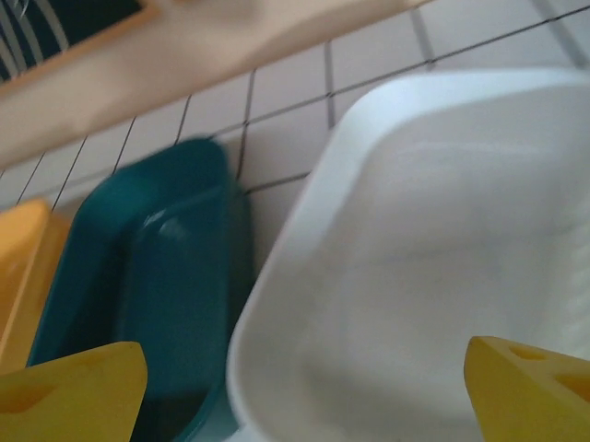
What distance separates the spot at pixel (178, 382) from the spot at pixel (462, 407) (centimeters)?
19.4 centimetres
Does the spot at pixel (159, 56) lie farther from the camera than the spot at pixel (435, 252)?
yep
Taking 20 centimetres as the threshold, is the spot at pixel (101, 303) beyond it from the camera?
yep
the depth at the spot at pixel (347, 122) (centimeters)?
28.0 centimetres
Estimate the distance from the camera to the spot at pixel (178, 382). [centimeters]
27.0 centimetres
